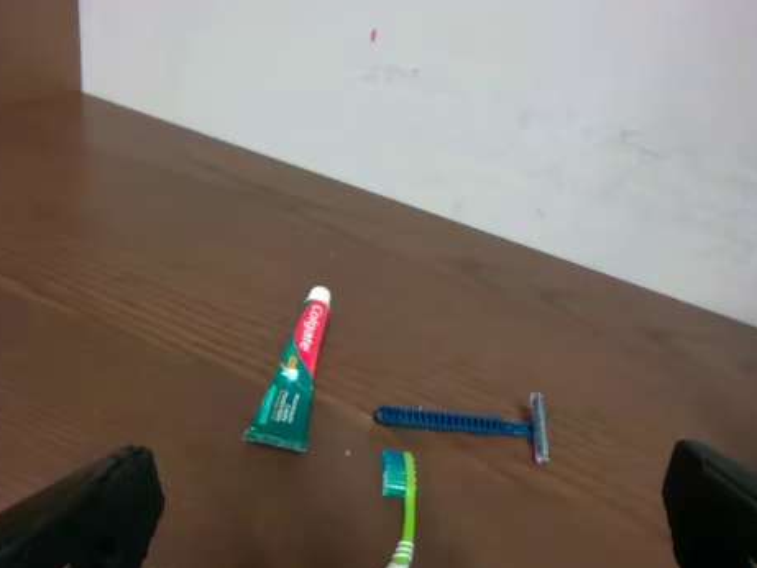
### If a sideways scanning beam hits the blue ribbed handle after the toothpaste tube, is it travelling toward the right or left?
right

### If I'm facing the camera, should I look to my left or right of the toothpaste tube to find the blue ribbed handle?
left

